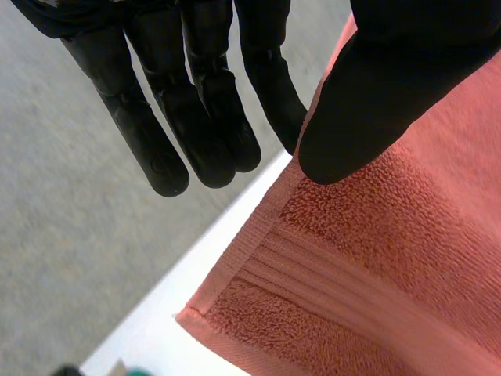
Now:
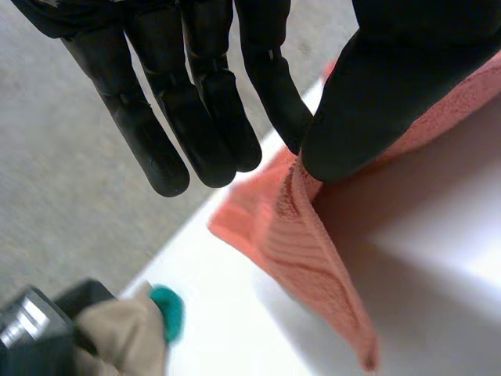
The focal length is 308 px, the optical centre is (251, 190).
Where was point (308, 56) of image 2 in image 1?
[268, 134]
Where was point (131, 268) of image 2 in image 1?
[95, 334]
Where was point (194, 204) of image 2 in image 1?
[161, 269]
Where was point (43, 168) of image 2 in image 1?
[10, 239]
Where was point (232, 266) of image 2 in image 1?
[206, 350]
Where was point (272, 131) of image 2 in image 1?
[235, 199]
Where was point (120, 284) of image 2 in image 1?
[82, 352]
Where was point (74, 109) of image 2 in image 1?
[48, 182]
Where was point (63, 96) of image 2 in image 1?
[37, 170]
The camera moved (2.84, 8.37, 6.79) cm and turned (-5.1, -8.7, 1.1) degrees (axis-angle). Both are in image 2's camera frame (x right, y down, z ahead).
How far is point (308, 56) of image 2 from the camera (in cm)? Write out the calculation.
Same point in image 1: (268, 134)
Lens distortion: small
Corrected for the turn = (268, 134) rotated by (5.1, 8.7, -1.1) degrees = (315, 103)
Shift in y = 103 − 56 = 47 px
Pixels from centre = 103 − 190 = -87 px
Depth = (focal length × move down − pixels from centre × move ahead) / shift = (308 × 8.37 − (-87) × 6.79) / 47 = (2577.96 − (-590.73)) / 47 = 3168.69 / 47 = 67.4 cm
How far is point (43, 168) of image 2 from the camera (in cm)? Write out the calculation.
Same point in image 1: (10, 239)
Lens distortion: small
Corrected for the turn = (10, 239) rotated by (5.1, 8.7, -1.1) degrees = (80, 212)
Shift in y = 212 − 168 = 44 px
Pixels from centre = 212 − 190 = 22 px
Depth = (focal length × move down − pixels from centre × move ahead) / shift = (308 × 8.37 − 22 × 6.79) / 44 = (2577.96 − 149.38) / 44 = 2428.58 / 44 = 55.2 cm
